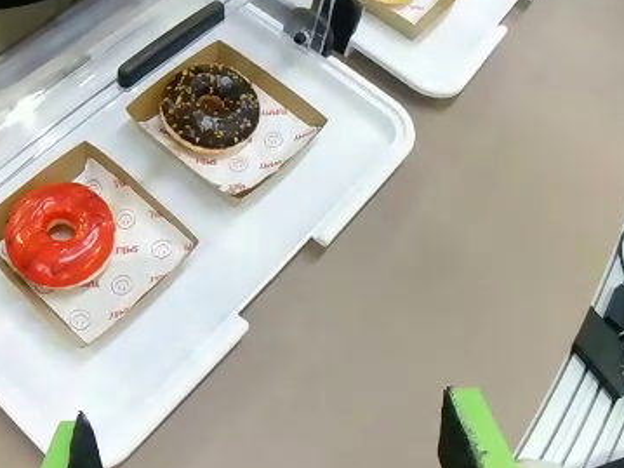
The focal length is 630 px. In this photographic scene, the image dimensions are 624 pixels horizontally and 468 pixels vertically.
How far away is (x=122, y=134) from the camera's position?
563 mm

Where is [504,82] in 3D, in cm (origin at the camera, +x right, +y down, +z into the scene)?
(23.5, -17.8, 71.9)

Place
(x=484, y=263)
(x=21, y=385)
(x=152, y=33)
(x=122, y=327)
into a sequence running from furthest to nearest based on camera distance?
1. (x=484, y=263)
2. (x=122, y=327)
3. (x=21, y=385)
4. (x=152, y=33)

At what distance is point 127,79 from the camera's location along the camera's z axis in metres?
0.358

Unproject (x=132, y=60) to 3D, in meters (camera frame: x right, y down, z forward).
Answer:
(-0.106, -0.105, 0.359)

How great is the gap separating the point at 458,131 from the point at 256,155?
0.758 feet

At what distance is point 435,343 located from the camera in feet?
1.799

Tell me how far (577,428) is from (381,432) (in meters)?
0.353

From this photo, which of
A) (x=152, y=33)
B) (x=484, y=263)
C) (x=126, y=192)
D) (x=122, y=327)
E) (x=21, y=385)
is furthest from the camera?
(x=484, y=263)

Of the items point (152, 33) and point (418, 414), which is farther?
point (418, 414)

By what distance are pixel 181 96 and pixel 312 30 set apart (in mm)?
149

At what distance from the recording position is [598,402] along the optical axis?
732mm

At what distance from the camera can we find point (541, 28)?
2.594ft

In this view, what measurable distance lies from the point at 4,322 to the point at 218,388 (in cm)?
18.1

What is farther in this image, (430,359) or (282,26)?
(282,26)

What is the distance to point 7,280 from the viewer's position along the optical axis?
18.67 inches

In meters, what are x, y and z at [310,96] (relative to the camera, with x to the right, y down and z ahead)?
(0.000, -0.137, 0.623)

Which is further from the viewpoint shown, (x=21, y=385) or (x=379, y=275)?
(x=379, y=275)

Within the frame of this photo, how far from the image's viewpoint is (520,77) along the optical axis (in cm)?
73.2

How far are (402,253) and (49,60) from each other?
353 millimetres

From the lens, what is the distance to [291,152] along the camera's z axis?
0.578m

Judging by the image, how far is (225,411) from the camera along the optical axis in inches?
18.85

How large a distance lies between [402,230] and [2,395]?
37.9 cm
